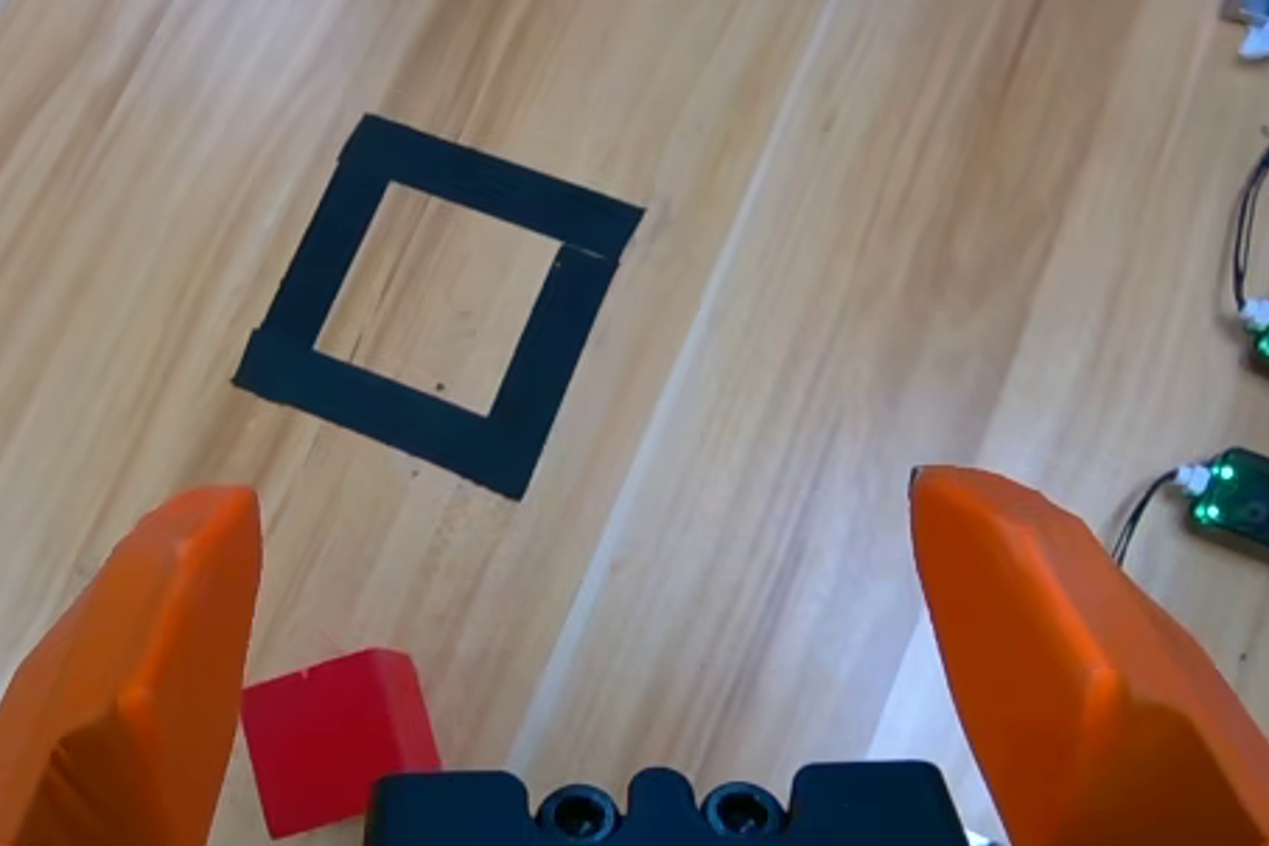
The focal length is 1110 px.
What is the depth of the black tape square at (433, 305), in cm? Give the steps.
True span ≈ 10.0 cm
Edge pixels: (377, 439), (496, 158)
Span in the image = √((496 − 377)² + (439 − 158)²) = 305 px
Distance from the camera = focal length × true span / span in the image = 1110 × 10.0 / 305 = 36.4 cm
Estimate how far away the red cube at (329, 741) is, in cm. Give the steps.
True span ≈ 4.9 cm
Edge pixels: (252, 763), (428, 713)
Span in the image = √((428 − 252)² + (763 − 713)²) = 183 px
Distance from the camera = focal length × true span / span in the image = 1110 × 4.9 / 183 = 29.7 cm
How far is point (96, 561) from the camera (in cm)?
34.9
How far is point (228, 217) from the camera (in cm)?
37.1
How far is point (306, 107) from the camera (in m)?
0.38
